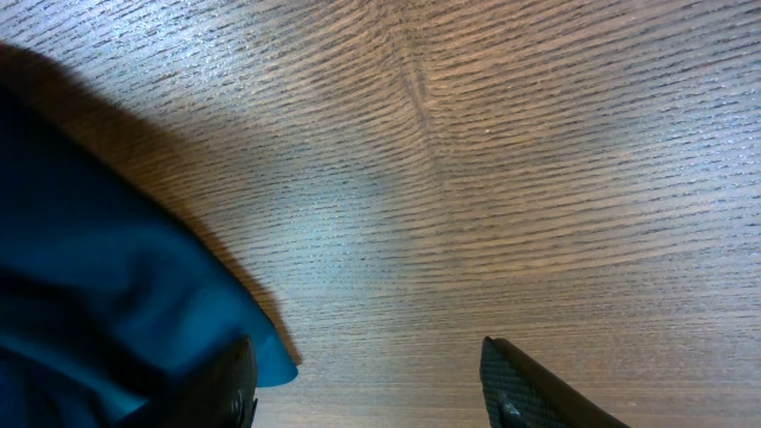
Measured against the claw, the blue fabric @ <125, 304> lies left.
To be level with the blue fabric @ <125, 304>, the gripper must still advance 5.6 centimetres.
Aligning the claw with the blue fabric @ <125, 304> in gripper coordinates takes 10.5 centimetres to the left and 3.0 centimetres down.
